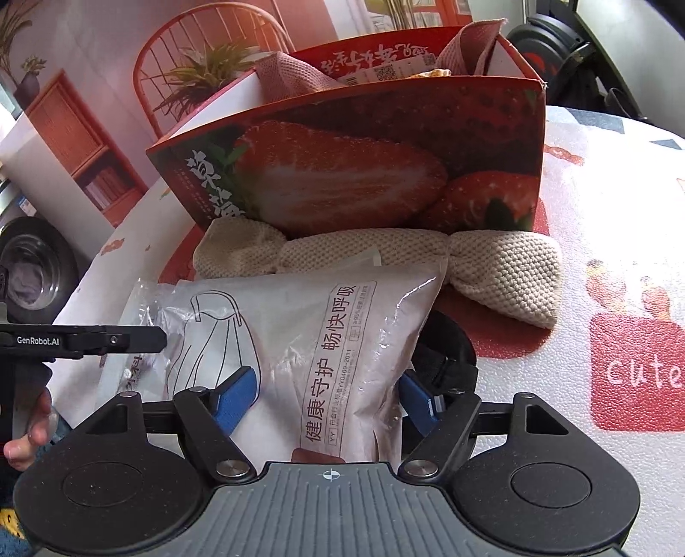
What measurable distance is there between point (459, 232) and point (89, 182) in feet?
3.317

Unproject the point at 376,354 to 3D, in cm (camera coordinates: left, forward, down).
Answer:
(-2.0, 12.9, 2.2)

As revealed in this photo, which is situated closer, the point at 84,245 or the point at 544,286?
the point at 544,286

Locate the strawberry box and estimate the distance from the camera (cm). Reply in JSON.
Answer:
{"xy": [364, 172], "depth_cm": 19.1}

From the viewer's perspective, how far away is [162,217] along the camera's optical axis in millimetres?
429

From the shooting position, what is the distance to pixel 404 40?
26.2 centimetres

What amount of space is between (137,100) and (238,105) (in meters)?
0.551

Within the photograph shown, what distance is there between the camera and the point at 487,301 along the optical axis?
17.6 cm

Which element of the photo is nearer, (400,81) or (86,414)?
(400,81)

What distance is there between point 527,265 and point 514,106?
9.2 cm

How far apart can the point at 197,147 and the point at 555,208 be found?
0.297m

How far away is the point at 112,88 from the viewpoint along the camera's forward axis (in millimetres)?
543

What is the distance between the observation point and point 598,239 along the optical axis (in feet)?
0.592

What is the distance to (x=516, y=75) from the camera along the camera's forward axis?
5.36 inches

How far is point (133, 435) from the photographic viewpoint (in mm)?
61

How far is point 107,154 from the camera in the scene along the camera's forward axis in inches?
26.65

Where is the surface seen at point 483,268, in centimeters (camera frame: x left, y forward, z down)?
(-9.5, 17.8, -1.9)

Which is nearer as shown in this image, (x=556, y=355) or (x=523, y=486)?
(x=523, y=486)
